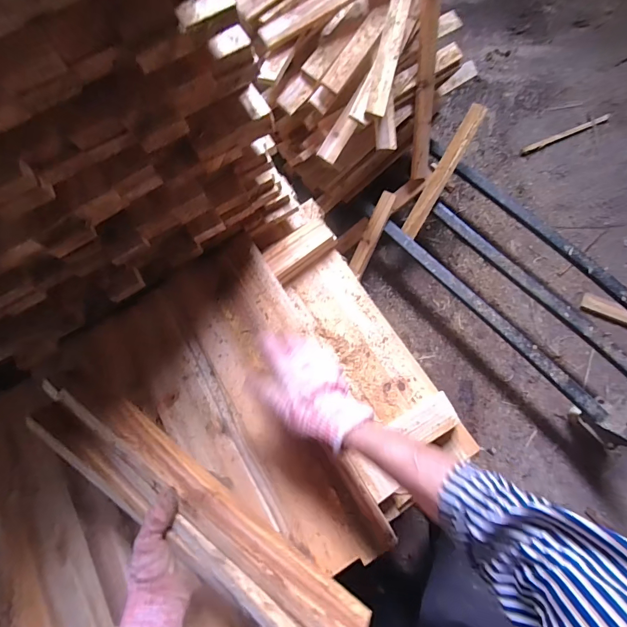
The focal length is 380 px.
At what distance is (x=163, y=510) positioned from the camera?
455mm

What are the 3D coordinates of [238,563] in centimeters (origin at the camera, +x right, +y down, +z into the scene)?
(-8.2, 27.4, 44.5)

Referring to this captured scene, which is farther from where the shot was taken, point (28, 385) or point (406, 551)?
point (406, 551)

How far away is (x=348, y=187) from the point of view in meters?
1.245

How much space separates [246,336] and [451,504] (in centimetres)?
37.3

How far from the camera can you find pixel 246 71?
42.0 centimetres

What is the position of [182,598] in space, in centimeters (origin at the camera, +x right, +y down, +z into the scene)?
(-14.3, 31.4, 45.4)

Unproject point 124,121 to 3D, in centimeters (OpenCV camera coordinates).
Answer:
(-19.0, -19.4, 38.9)

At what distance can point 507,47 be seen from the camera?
1.619 metres

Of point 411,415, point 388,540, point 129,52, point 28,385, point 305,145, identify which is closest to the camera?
point 129,52

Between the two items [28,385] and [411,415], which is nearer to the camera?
[411,415]

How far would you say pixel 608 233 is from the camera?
1330 millimetres

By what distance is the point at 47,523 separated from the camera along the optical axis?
57.9 centimetres

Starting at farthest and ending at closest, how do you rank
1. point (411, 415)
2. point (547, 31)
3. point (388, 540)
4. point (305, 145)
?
point (547, 31) > point (305, 145) > point (411, 415) > point (388, 540)

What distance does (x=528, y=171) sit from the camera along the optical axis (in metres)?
1.428

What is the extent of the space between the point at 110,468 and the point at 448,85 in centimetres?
137.2

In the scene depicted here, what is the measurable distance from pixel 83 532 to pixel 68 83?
0.565 metres

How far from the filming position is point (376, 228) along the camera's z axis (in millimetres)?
1240

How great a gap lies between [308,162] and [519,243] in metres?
0.808

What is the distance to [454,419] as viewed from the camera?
572mm

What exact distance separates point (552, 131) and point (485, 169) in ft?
1.069

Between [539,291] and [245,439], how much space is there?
0.971m

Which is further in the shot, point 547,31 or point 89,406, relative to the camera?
point 547,31
